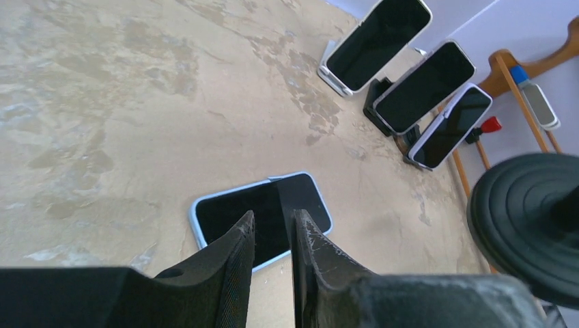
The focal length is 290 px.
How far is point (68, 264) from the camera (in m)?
0.189
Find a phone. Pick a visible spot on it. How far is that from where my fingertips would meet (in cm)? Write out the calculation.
Where the fingertips would meet: at (278, 216), depth ≈ 14.8 cm
Phone: at (445, 70), depth ≈ 44.0 cm
Forward = object depth − fingertip depth = 44.0 − 14.8 = 29.2 cm
Right of the fingertips ≈ 23.7 cm
Down from the fingertips ≈ -17.1 cm
Straight-line distance = √(forward² + right² + down²) = √(29.2² + 23.7² + (-17.1)²) = 41.3 cm
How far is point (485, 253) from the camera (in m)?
0.213
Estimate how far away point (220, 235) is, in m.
0.250
